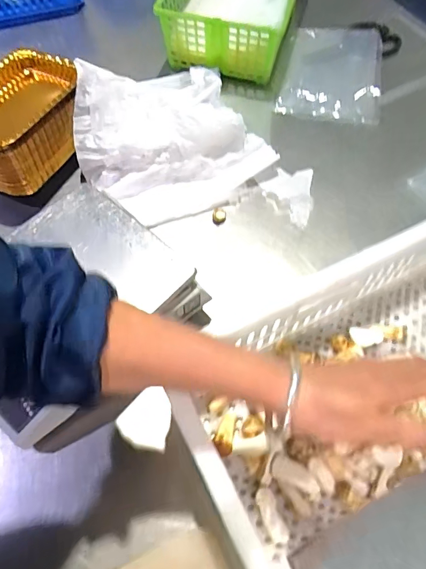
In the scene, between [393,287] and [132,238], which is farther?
[393,287]

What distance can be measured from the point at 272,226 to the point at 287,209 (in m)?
0.035

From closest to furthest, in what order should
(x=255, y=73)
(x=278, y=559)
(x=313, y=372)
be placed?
(x=313, y=372) → (x=278, y=559) → (x=255, y=73)

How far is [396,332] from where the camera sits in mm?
498

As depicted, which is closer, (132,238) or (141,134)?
(132,238)

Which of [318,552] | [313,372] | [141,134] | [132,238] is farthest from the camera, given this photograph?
[141,134]

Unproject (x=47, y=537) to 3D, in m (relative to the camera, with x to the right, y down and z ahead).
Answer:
(-0.154, 0.235, 0.393)

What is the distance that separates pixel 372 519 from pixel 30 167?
535mm

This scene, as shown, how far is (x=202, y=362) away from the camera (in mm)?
292

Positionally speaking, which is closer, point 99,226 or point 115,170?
point 99,226

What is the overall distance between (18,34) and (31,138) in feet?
1.573

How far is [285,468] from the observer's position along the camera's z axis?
16.01 inches

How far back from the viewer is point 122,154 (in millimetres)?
593

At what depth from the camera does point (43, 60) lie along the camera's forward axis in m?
0.612

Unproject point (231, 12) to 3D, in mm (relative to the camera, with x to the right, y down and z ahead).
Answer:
(36, -515, 800)

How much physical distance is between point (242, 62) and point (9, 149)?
1.373 ft

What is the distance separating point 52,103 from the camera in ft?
1.823

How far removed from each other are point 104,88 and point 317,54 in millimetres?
429

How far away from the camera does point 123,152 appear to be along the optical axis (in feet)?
1.943

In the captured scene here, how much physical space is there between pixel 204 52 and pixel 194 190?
11.03 inches

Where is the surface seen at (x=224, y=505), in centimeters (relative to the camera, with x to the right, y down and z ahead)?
(0.9, 17.1, 32.7)

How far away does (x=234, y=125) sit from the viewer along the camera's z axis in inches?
24.47

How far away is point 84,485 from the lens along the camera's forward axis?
42.8cm
